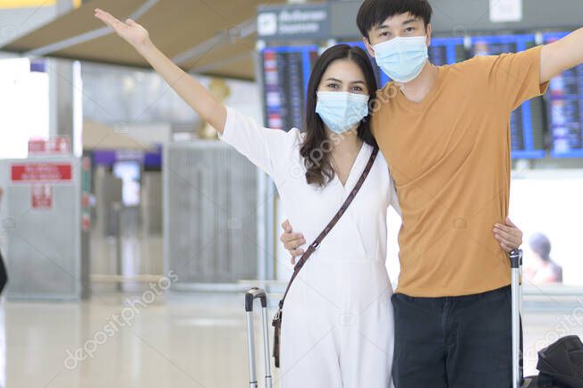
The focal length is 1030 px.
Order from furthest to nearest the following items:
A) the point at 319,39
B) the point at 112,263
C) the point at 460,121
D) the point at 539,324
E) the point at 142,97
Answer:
the point at 142,97, the point at 112,263, the point at 319,39, the point at 539,324, the point at 460,121

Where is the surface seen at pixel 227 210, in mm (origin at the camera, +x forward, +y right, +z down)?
(10470, -648, 168)

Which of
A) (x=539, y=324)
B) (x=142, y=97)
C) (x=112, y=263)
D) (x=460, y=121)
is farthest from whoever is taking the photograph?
(x=142, y=97)

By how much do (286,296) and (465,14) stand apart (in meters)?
6.91

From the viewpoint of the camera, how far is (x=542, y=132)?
9.09 metres

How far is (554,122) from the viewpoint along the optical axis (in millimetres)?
9060

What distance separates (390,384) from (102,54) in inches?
408

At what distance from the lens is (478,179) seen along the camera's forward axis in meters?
2.52

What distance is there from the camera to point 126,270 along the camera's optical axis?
15.1 meters

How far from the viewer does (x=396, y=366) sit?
2.58 meters

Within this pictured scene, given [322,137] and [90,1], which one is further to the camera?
[90,1]

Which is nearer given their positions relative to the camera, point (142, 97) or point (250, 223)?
point (250, 223)

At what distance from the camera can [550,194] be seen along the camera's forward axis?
353 inches

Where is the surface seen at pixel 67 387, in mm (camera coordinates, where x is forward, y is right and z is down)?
(5826, -1259, 1088)

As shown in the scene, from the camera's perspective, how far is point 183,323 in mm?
8847

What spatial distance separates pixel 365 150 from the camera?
2.72m

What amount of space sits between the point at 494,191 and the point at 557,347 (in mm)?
409

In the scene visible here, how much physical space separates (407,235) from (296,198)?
32 centimetres

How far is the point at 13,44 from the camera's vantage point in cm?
1126

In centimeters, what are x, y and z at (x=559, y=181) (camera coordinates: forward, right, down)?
(894, 233, -11)

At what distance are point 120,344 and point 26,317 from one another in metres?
2.37

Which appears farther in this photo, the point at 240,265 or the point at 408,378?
the point at 240,265

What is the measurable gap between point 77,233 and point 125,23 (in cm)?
880
